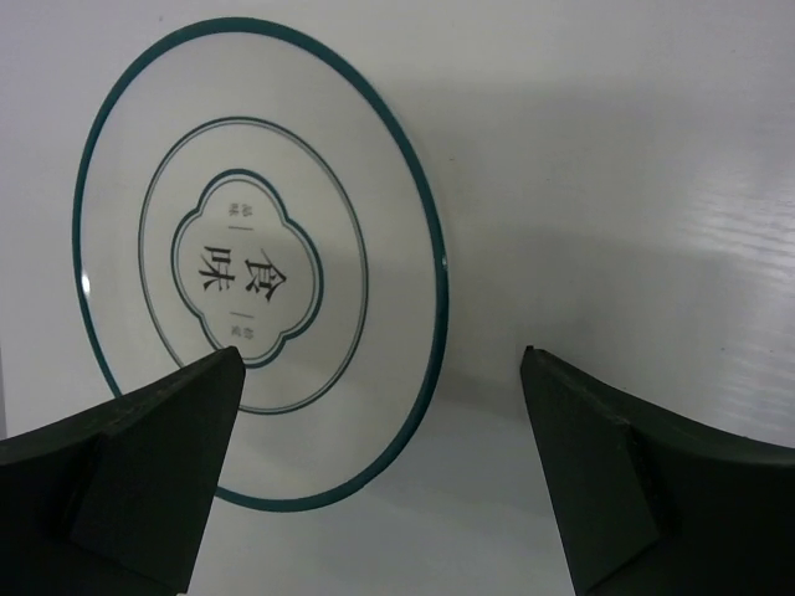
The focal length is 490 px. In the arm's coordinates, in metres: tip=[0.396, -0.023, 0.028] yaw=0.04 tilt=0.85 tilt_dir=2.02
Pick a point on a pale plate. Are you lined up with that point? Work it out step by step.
Pale plate: at (255, 211)
Spot straight below the gripper: (406, 346)
Offset right in the image ≈ -0.063 m
Offset up in the image ≈ 0.049 m
Image right, in the arm's axes = (cos(yaw), sin(yaw)) = (cos(0.04), sin(0.04)) = (0.999, 0.040)
Image up, in the arm's axes = (-sin(yaw), cos(yaw)) = (-0.040, 0.999)
Move = offset right × image right + offset up × image up = -0.063 × (0.999, 0.040) + 0.049 × (-0.040, 0.999) = (-0.065, 0.046) m
New position = tip + move = (0.396, -0.023) + (-0.065, 0.046) = (0.331, 0.023) m
Distance to move = √((-0.065)² + 0.046²) = 0.080 m
Lined up (within 0.02 m)? 0.080 ≥ 0.02, so no
